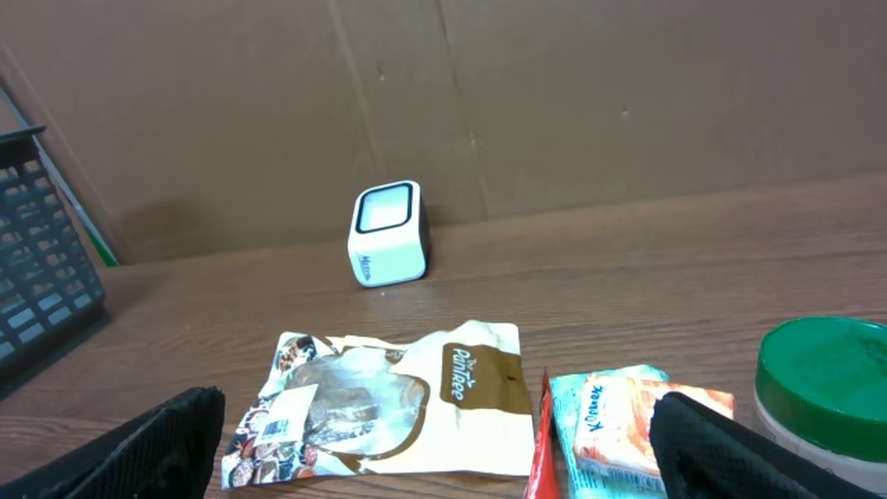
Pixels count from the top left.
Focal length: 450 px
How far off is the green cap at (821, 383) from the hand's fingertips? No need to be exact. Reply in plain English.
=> Approximately 8 in.
